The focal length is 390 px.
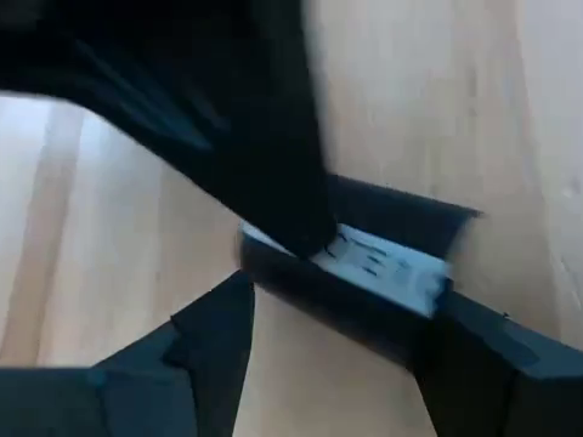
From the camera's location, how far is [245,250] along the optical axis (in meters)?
0.11

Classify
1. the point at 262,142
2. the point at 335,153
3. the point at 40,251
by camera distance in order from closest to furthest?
the point at 262,142 < the point at 335,153 < the point at 40,251

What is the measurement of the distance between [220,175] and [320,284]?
1.86 inches

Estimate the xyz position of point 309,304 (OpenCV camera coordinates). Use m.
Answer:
(0.005, 0.023, 0.106)

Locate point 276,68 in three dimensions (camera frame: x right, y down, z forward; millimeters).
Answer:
(-2, -24, 63)

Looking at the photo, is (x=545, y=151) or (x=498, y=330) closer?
(x=498, y=330)

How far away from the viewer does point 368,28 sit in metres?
0.14

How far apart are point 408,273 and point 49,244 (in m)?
0.19

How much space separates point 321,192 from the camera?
0.08 m

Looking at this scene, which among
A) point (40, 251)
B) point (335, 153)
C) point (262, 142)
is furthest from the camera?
point (40, 251)

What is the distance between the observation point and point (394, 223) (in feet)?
0.34

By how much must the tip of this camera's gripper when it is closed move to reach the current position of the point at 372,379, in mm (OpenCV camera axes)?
(13, 26, 2)

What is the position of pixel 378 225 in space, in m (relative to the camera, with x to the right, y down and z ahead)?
(0.023, 0.002, 0.105)

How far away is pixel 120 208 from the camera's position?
7.19 inches

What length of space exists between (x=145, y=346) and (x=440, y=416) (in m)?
0.06

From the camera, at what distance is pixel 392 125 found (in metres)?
0.13

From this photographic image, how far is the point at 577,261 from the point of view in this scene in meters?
0.10

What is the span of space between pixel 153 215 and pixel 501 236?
134mm

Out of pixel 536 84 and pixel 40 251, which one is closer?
pixel 536 84

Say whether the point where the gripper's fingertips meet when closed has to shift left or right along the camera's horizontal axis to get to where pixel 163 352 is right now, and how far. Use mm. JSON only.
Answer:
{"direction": "left", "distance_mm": 30}

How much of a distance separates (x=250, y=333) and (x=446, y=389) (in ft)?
0.15

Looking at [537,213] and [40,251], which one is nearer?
[537,213]

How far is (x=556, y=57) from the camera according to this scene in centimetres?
11.2

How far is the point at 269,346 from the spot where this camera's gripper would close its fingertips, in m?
0.04

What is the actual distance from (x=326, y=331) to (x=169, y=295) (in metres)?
0.07

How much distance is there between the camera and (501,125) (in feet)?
0.38

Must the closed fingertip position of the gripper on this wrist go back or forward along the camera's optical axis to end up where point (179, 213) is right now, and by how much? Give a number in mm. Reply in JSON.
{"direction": "forward", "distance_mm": 55}
